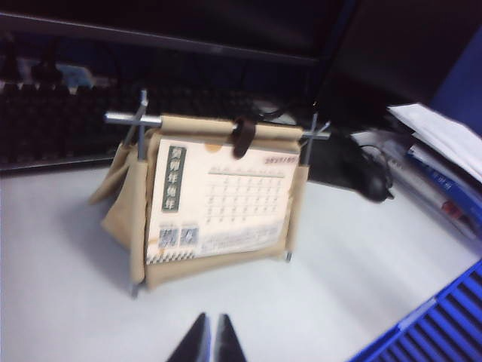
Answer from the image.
The forward offset of the calendar at 218,195 from the gripper's fingertips along the tool axis is 22 centimeters.
